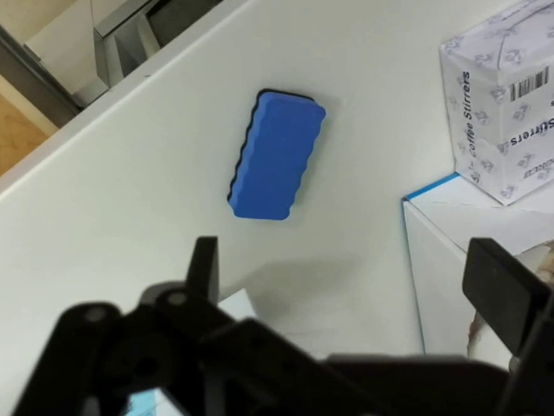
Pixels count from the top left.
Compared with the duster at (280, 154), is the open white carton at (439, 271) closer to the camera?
Nope.

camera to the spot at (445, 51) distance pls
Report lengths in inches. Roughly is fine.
15in from the camera.

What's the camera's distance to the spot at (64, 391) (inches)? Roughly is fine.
About 3in.

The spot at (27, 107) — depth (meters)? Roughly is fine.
Approximately 0.37m.

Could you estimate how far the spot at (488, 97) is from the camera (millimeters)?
The spot at (488, 97) sits about 357mm away.

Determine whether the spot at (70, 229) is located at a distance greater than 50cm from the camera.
Nope.

